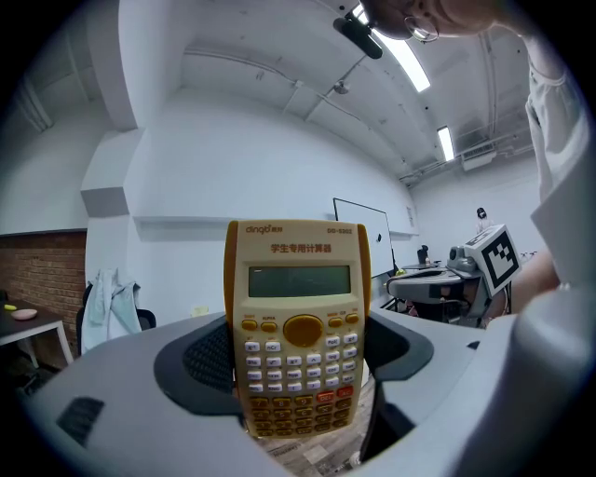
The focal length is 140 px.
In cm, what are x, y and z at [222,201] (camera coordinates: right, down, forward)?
(-57.2, -27.3, 96.2)

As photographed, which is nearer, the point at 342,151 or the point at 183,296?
the point at 183,296

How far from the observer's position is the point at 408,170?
2917 mm

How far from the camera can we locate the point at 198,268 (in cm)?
93.2

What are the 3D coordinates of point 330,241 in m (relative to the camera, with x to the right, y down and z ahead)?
(0.017, 0.002, 0.074)

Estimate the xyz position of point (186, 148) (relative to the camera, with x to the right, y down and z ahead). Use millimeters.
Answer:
(-917, -737, 856)

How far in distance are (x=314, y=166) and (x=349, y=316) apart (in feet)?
5.699

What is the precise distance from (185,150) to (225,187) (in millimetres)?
497

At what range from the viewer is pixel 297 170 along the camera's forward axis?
1.403m

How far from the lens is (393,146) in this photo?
2.299 meters

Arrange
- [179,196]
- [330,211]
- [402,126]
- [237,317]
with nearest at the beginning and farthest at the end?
[237,317], [179,196], [330,211], [402,126]

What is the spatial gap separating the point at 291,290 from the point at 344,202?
1.506m

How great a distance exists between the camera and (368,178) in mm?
2218

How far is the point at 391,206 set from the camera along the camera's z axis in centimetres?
252.5

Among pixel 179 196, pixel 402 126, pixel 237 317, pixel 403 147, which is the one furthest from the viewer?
pixel 403 147

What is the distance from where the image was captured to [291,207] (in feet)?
4.154

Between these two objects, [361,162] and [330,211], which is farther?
[361,162]

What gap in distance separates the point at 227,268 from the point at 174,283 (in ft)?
3.928

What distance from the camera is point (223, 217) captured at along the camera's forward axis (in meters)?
0.952

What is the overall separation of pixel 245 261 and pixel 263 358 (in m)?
0.054

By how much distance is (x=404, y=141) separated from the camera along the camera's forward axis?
215.5cm

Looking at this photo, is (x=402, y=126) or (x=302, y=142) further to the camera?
(x=402, y=126)

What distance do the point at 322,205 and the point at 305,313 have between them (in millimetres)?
1490
